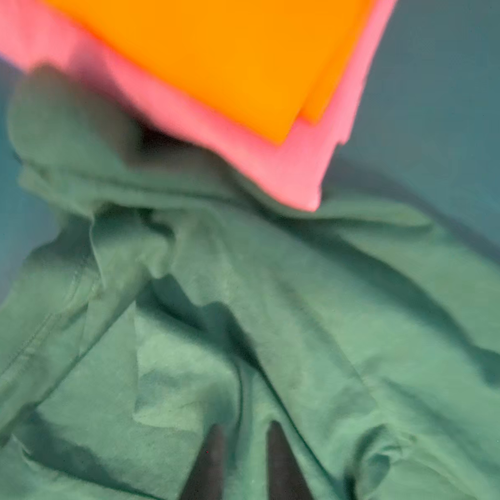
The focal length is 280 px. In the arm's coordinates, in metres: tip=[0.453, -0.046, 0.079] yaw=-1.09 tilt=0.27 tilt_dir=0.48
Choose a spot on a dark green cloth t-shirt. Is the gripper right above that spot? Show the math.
Dark green cloth t-shirt: pixel (202, 306)
Spot straight below the gripper: (242, 335)
Offset right in the picture ≈ -0.021 m
Offset up in the picture ≈ 0.016 m
Picture right, in the arm's axes = (cos(yaw), sin(yaw)) = (cos(-1.09), sin(-1.09)) = (0.462, -0.887)
Picture up, in the arm's axes = (-sin(yaw), cos(yaw)) = (0.887, 0.462)
Move = offset right × picture right + offset up × picture up = -0.021 × (0.462, -0.887) + 0.016 × (0.887, 0.462) = (0.004, 0.026) m
Goal = tip + move = (0.453, -0.046) + (0.004, 0.026) = (0.457, -0.020) m
Distance to move = √(0.004² + 0.026²) = 0.026 m
Lined up (within 0.02 m)? 0.026 ≥ 0.02, so no
